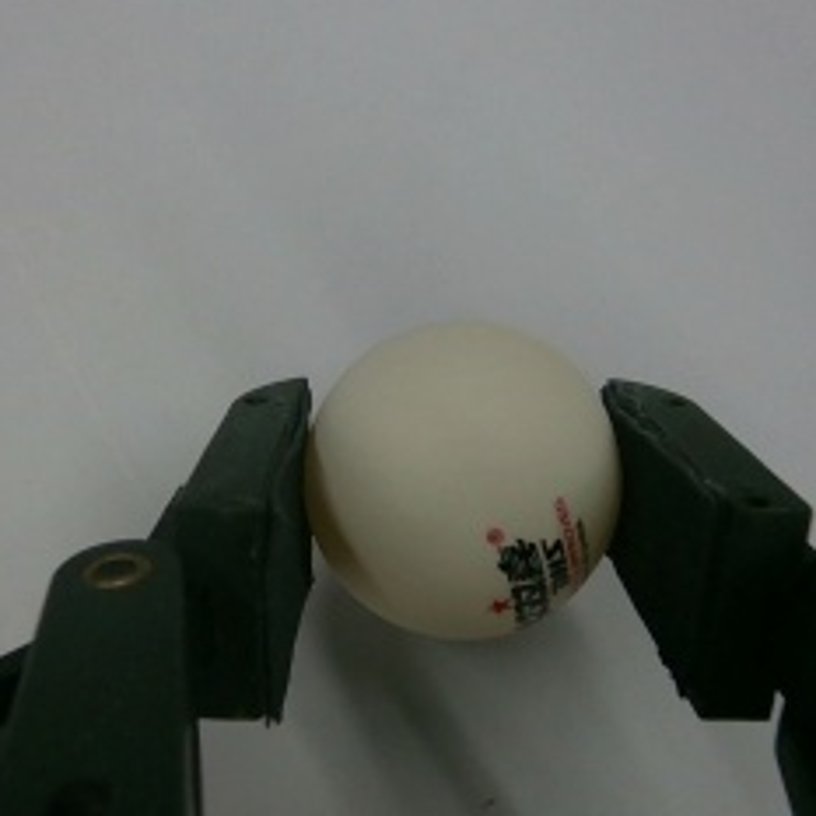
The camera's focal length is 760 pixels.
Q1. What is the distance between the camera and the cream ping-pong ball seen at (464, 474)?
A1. 6.8 cm

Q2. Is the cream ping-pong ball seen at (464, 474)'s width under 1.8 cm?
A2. No

